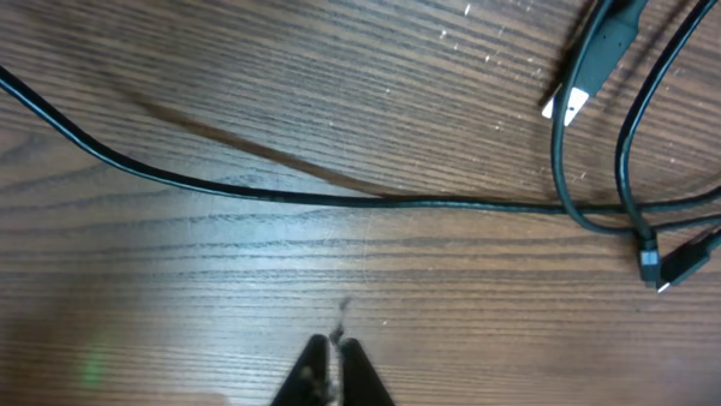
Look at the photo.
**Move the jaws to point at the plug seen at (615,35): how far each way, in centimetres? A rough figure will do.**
Right by 10 cm, then up by 7 cm.

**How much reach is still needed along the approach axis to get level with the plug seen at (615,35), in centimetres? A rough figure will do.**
8 cm.

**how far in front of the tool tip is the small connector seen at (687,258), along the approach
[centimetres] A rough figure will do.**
11 cm.

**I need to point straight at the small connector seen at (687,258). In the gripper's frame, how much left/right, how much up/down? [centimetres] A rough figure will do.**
Right by 19 cm, then down by 4 cm.

